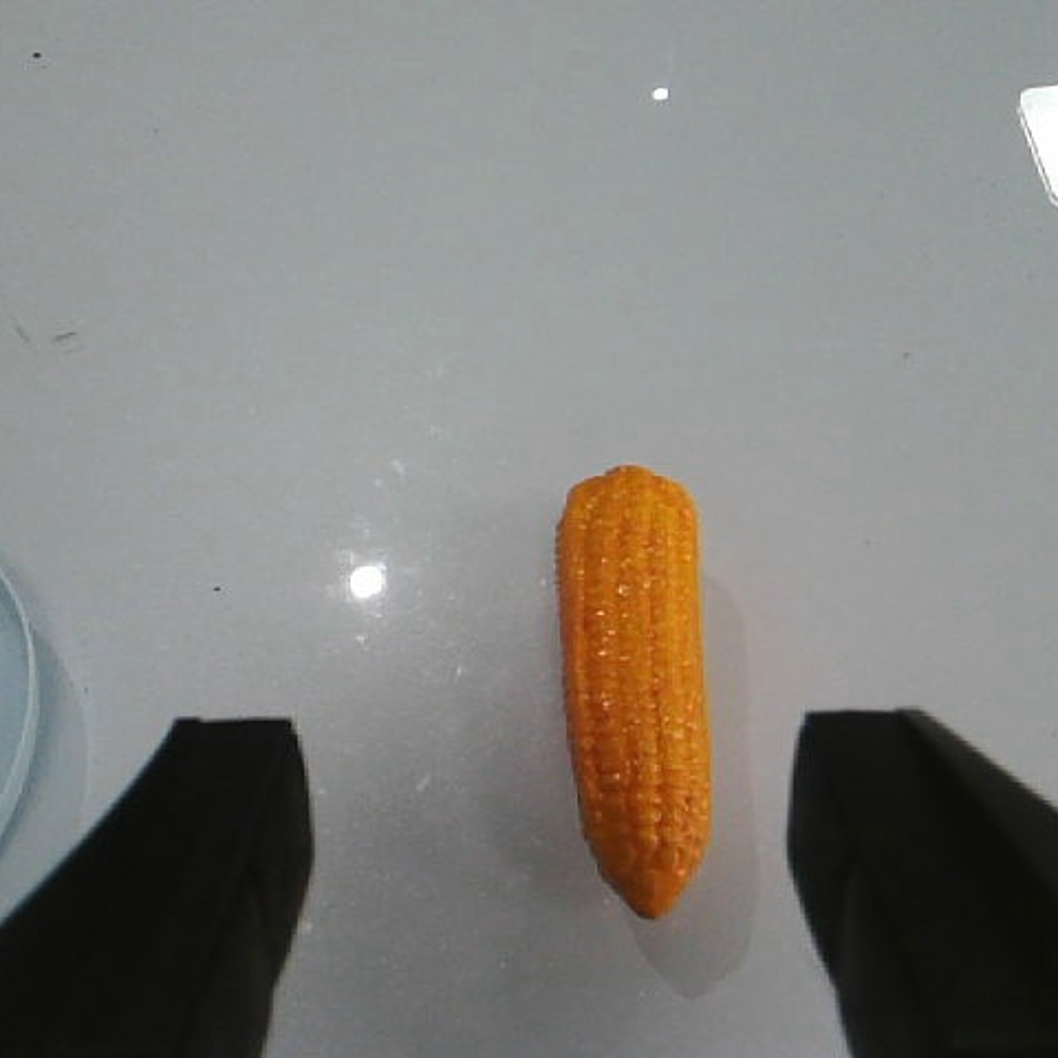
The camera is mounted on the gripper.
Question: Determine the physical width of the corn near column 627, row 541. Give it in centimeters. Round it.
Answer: The corn near column 627, row 541: about 4 cm.

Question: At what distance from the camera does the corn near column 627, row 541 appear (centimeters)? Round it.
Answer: Its depth is about 33 cm.

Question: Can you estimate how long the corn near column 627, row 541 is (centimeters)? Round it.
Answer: 14 cm.

